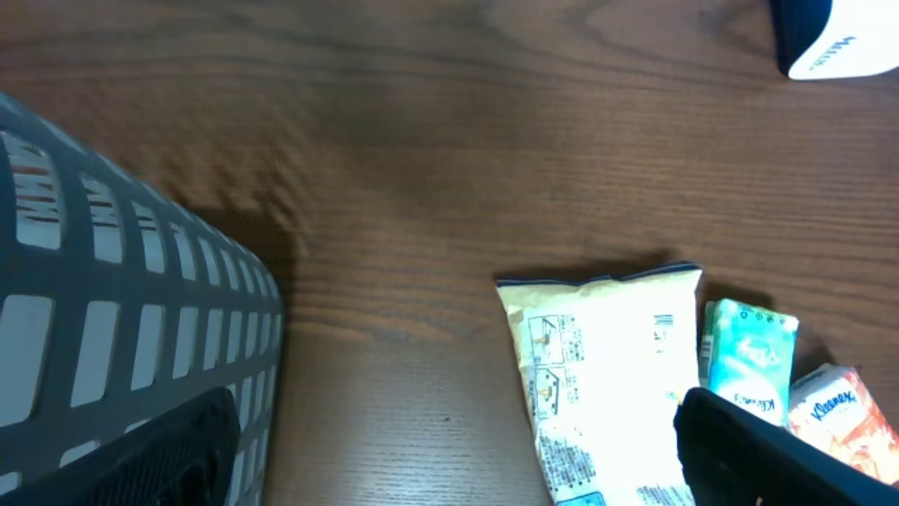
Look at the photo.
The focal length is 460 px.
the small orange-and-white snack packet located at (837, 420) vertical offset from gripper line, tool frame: down: 15.2 centimeters
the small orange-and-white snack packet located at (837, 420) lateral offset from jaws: right: 24.8 centimeters
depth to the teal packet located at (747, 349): 29.4 centimeters
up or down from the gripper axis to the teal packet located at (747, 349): down
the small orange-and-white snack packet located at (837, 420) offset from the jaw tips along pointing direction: 14.3 centimeters
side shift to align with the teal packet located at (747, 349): right: 19.2 centimeters
